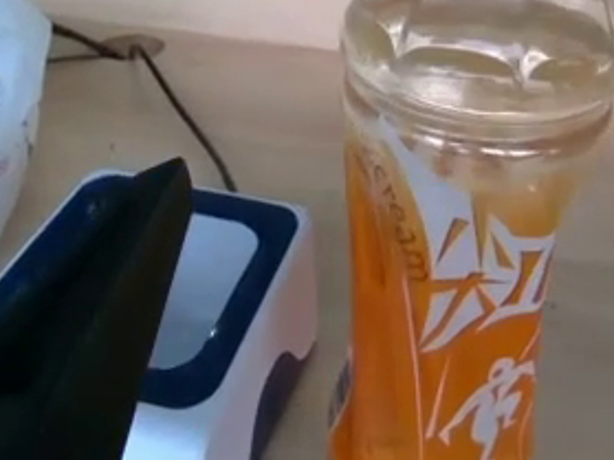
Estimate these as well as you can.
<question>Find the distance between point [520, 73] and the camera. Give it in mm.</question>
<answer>138 millimetres or so.</answer>
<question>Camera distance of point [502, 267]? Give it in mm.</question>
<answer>Around 168 millimetres.</answer>
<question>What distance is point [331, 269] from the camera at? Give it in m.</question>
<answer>Close to 0.357 metres.</answer>
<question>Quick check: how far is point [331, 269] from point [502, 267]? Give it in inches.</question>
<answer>I'd say 7.6 inches.</answer>
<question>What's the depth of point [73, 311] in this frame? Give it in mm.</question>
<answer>Roughly 90 millimetres.</answer>
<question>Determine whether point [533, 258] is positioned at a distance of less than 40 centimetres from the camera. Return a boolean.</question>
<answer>true</answer>
